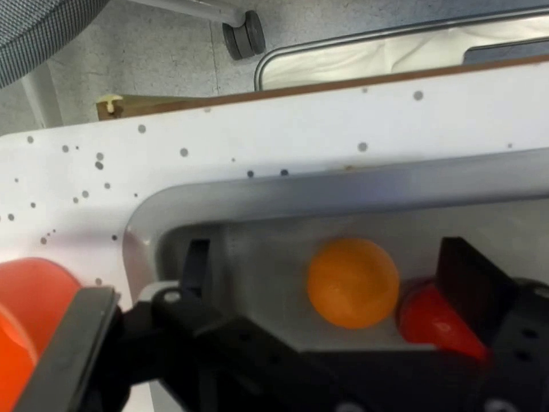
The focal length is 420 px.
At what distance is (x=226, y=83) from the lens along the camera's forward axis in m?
0.681

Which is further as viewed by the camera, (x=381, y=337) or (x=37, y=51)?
(x=37, y=51)

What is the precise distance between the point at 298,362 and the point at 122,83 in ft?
2.374

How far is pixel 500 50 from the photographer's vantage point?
0.246m

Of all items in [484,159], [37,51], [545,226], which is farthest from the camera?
[37,51]

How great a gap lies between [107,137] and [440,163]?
0.119m

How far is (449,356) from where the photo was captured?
0.096 m

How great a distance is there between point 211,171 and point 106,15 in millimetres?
675

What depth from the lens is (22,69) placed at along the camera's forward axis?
290 millimetres

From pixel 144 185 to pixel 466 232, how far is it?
0.137 metres

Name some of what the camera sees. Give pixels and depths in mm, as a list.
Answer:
- sink (290, 195): 147 mm
- orange ball (353, 283): 162 mm

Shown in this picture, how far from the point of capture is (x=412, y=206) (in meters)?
0.146

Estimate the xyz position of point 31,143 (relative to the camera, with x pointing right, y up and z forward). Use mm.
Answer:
(-97, 25, 163)

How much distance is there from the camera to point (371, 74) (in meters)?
0.252

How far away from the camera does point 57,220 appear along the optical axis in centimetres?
16.9

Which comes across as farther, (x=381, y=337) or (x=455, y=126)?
(x=381, y=337)

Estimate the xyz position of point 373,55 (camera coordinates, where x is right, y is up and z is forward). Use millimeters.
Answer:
(58, 89, 250)

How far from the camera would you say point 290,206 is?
14.8cm
